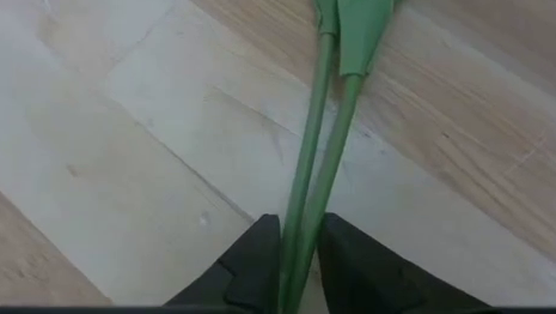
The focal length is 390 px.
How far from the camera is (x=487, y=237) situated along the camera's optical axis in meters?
0.112

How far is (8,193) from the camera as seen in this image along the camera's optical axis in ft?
0.379

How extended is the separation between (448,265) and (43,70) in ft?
0.463

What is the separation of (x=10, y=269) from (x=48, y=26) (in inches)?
3.19

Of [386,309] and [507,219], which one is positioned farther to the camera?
[507,219]

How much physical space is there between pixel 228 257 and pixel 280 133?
0.053 metres

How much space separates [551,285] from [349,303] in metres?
0.068

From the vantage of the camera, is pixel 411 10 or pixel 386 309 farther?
pixel 411 10

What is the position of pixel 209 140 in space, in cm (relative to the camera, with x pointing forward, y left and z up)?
(12.0, 2.1, 0.5)

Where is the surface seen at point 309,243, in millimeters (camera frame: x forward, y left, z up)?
(109, -9, -24)

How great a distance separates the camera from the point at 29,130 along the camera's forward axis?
0.121 m

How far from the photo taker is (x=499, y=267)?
11.0 centimetres

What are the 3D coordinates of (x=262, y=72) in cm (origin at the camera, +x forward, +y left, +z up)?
(12.6, 0.5, 2.7)

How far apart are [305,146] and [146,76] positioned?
57 mm

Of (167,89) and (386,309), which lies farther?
(167,89)

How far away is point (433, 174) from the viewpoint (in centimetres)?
11.7

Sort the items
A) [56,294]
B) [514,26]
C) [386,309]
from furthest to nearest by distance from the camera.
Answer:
[514,26], [56,294], [386,309]

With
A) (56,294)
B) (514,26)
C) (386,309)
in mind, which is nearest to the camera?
(386,309)

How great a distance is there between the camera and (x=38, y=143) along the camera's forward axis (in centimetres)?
12.0

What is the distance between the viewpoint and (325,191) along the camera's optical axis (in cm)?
11.2

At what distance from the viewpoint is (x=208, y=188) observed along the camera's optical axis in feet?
0.381

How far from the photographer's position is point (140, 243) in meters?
0.112

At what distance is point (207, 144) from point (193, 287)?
6.2 cm
